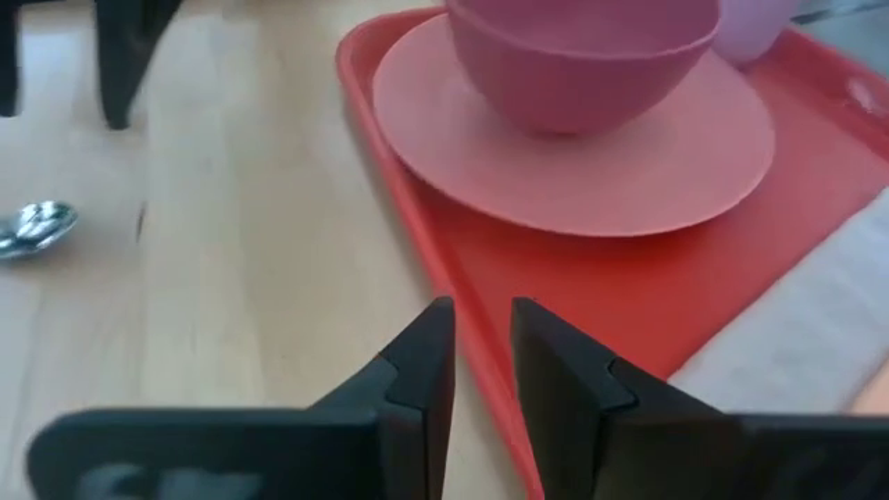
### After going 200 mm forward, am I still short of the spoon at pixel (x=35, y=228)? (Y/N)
N

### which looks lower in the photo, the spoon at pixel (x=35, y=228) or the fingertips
the fingertips

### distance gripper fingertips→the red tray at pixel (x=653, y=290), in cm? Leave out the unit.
14.8

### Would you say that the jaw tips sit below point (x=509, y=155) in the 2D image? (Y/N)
Y

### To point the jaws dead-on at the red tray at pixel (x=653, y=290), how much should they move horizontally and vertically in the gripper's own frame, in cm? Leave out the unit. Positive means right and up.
9.4, -4.2

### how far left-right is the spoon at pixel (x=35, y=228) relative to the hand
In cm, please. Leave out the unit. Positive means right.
-20.9

